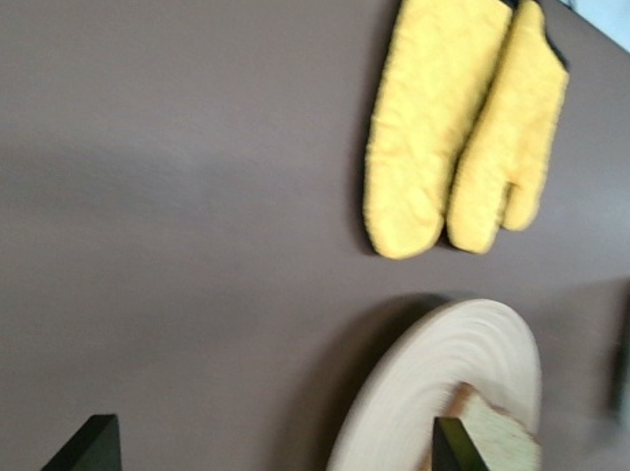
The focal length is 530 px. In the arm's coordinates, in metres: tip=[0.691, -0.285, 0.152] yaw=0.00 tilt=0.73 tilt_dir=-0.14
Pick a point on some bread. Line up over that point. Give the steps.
Bread: at (510, 449)
Where the gripper would land: (94, 328)
Offset right in the picture: about 0.368 m
Offset up in the picture: about -0.205 m
Picture right, in the arm's axes = (cos(yaw), sin(yaw)) = (cos(0.00), sin(0.00)) = (1.000, 0.000)
Picture up, in the arm's axes = (-sin(yaw), cos(yaw)) = (0.000, 1.000)
Move = offset right * picture right + offset up * picture up = 0.368 * (1.000, 0.000) + (-0.205) * (0.000, 1.000) = (0.368, -0.205) m
New position = tip + move = (0.691, -0.285) + (0.368, -0.205) = (1.059, -0.490) m
Length of the move = sqrt(0.368^2 + (-0.205)^2) = 0.421 m
Already lined up (within 0.02 m)? 0.421 >= 0.02, so no
